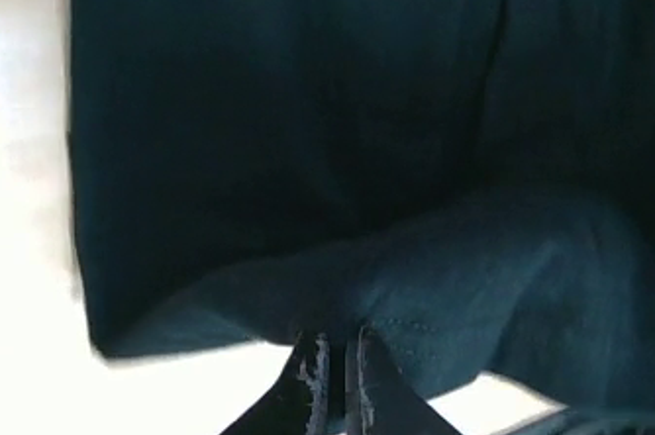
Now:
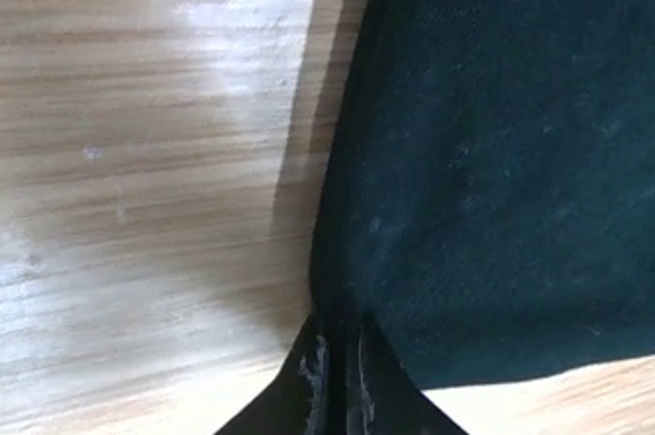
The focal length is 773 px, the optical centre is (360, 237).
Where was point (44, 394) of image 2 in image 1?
out of view
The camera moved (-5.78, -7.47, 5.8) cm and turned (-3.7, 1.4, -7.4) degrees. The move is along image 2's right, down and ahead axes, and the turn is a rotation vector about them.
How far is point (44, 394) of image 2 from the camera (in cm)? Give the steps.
In image 1: out of view, so can't triangulate
Depth by eye: about 12.9 cm
